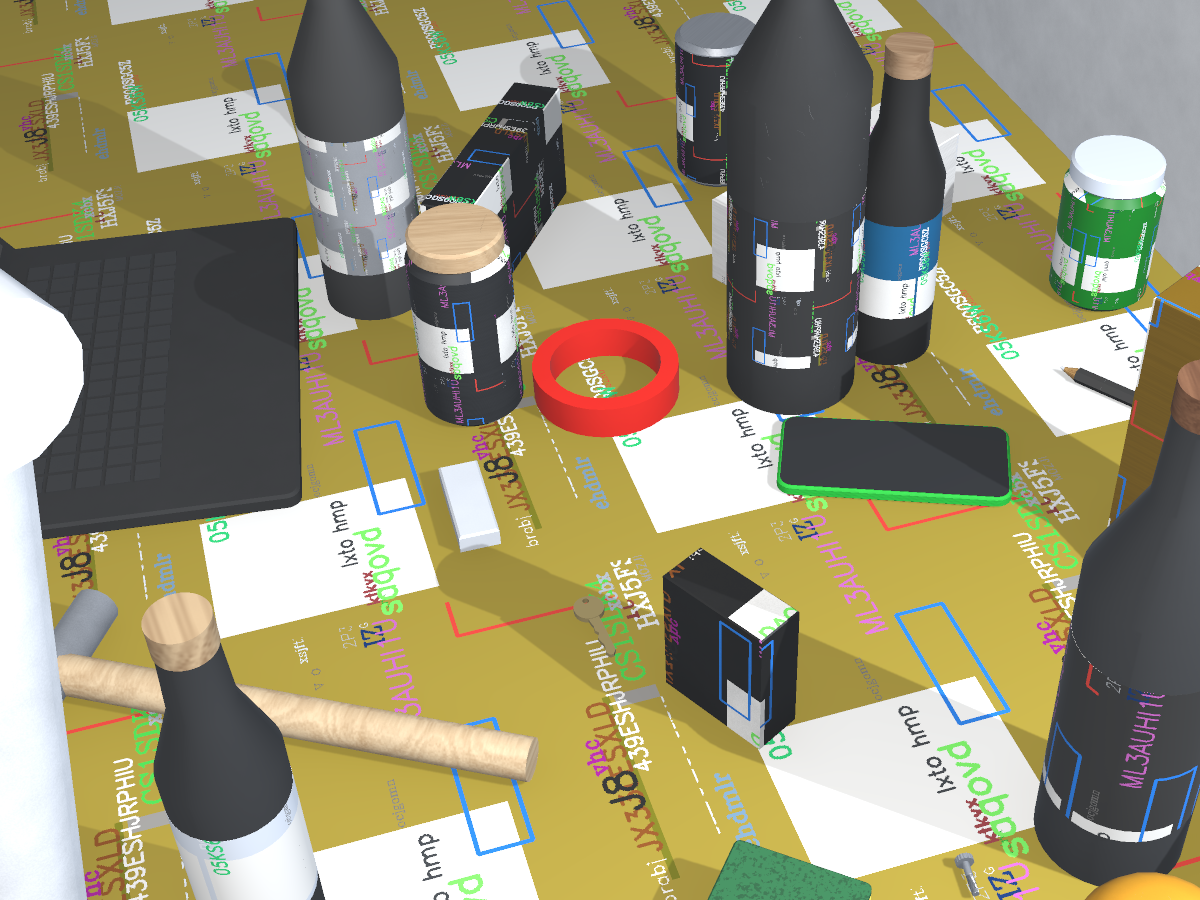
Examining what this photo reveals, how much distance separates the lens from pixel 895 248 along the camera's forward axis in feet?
3.740

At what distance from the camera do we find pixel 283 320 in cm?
125.7

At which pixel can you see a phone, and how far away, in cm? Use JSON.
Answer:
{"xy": [895, 461], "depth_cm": 111.8}

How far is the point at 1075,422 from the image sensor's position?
1151 mm

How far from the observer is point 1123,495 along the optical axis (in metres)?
1.027

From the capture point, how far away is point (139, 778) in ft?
3.158

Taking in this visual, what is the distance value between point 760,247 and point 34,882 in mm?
611

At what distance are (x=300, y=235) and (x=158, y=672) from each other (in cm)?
67.3

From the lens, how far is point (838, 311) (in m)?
1.123

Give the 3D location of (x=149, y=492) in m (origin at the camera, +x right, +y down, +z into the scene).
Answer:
(-0.292, 0.028, 1.123)

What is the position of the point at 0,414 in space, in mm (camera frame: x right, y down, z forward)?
(-184, -11, 532)

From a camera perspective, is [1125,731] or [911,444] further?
[911,444]

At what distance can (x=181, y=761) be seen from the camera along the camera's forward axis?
765mm

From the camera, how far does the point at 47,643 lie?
60.9cm

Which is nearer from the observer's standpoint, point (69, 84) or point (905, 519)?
point (905, 519)

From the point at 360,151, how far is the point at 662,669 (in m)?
0.423

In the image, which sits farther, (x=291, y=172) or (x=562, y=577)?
(x=291, y=172)

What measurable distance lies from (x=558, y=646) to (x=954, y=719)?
23.2cm

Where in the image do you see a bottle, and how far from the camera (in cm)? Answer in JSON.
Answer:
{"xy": [223, 768], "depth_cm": 76.6}
